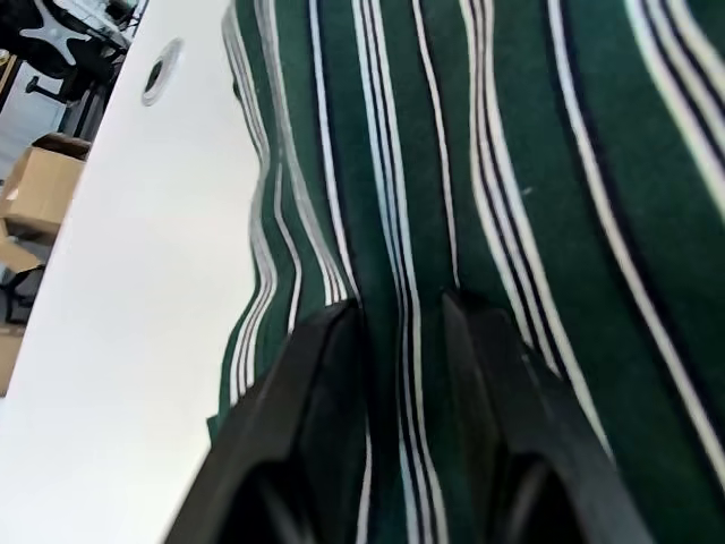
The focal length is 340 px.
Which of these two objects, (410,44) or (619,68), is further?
(410,44)

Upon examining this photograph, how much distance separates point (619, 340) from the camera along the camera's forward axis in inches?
2.80

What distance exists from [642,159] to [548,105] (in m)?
0.023

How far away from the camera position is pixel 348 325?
3.21 inches

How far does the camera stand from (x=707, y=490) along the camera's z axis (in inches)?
2.51

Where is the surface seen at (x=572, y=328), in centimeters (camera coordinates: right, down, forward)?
(4.3, 0.8, 7.5)

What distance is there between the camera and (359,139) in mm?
107

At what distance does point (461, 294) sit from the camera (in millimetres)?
83

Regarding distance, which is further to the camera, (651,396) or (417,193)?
(417,193)

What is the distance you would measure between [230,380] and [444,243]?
0.305ft

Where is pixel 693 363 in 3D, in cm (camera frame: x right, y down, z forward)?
(6.2, 1.4, 6.6)

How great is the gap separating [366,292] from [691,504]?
84 millimetres

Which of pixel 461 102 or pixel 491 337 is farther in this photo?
pixel 461 102

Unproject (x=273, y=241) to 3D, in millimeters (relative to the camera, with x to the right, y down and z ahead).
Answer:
(-40, -19, 132)

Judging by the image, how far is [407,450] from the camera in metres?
0.089

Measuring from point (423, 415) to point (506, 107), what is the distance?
79 millimetres

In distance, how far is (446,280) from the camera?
0.093 metres

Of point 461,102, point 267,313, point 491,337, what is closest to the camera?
point 491,337

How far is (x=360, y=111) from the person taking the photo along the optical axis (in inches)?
4.23

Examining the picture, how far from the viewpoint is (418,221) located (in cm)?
9.9

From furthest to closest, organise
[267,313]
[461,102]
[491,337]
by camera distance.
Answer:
[267,313] → [461,102] → [491,337]

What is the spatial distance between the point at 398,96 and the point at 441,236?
4.6 centimetres

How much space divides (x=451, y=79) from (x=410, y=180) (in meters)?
0.028
